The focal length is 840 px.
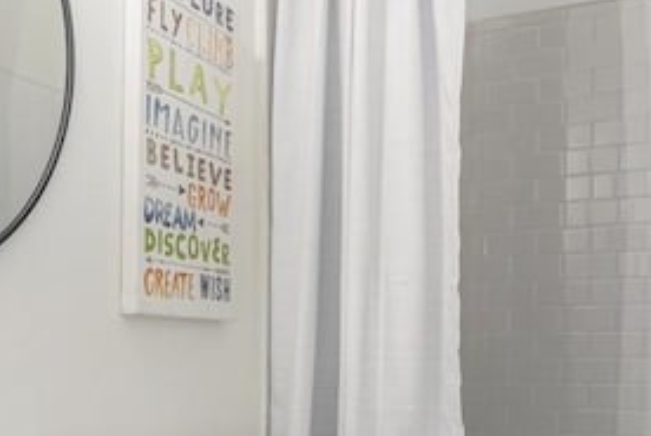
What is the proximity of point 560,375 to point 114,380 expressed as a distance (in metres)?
1.52

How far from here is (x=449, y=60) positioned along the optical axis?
1.74 meters

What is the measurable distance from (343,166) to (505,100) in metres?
1.01

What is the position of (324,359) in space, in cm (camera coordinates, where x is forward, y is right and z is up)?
(183, 0, -31)

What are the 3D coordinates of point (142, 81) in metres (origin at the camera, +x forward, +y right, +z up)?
(1.47, -0.32, 0.24)

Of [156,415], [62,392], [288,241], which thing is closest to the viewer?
[62,392]

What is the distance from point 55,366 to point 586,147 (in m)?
1.78

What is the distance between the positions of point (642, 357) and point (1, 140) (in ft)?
6.18

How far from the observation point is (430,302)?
5.60 ft

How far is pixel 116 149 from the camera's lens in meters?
1.44

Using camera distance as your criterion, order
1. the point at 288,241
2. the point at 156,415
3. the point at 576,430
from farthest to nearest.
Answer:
1. the point at 576,430
2. the point at 288,241
3. the point at 156,415

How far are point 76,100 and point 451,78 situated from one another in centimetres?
77

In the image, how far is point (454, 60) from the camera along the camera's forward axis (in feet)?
5.74

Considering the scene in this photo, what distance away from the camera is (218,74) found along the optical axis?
68.4 inches

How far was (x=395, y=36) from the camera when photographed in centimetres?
177

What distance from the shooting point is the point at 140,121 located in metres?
1.46

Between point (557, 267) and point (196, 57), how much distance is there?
1.37 meters

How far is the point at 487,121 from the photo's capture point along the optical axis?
2.65 metres

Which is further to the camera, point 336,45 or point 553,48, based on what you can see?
point 553,48

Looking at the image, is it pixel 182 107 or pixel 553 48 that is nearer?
pixel 182 107

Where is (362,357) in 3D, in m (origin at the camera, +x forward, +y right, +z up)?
(1.72, 0.08, -0.29)

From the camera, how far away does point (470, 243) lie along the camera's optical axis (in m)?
2.64

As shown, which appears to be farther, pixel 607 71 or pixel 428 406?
pixel 607 71
